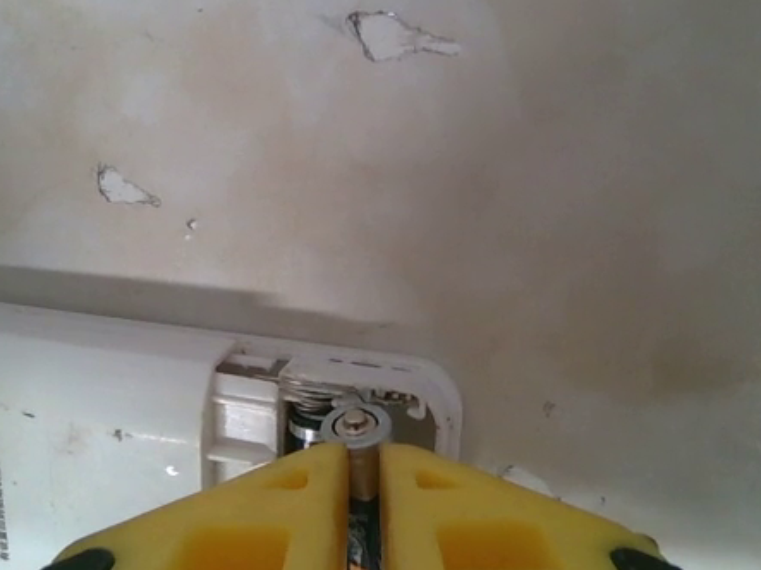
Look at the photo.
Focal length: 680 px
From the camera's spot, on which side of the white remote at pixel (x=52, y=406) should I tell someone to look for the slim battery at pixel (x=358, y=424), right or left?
right

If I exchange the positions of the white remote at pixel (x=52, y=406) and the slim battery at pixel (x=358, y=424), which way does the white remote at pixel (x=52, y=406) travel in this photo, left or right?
right

